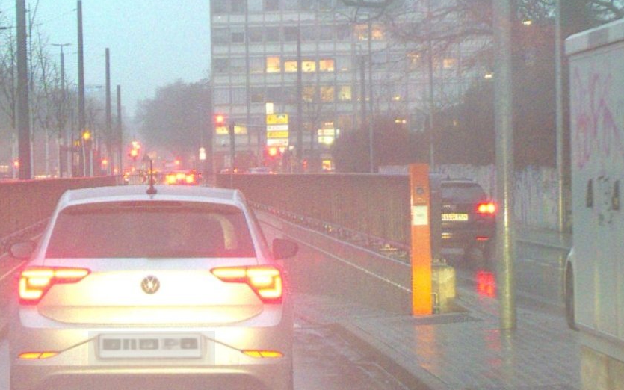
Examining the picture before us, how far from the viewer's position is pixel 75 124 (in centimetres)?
1426

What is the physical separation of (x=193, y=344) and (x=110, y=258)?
26.5 inches

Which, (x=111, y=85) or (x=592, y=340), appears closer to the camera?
(x=592, y=340)

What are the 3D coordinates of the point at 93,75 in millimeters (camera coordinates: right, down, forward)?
(-1228, -664, 14332)

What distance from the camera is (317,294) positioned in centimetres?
1441

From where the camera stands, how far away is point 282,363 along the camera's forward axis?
14370mm

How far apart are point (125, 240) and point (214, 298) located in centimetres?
60

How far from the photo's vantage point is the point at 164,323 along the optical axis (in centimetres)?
1435

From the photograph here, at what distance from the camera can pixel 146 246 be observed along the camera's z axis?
1438 cm

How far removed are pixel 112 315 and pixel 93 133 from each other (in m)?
1.03

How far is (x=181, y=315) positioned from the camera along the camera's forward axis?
14.3 m

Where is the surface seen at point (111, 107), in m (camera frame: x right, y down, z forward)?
(-1.12, -0.49, 14.32)

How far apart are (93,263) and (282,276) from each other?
42.1 inches

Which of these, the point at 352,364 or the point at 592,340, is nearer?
the point at 592,340

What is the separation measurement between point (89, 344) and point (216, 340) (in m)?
0.71

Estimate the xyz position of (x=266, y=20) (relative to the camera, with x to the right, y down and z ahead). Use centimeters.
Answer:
(-26, -98, 1439)

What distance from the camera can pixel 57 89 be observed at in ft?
46.2

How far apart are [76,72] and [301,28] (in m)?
1.29

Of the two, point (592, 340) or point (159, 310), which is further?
point (159, 310)

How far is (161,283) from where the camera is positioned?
14358 mm

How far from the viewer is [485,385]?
55.9 feet
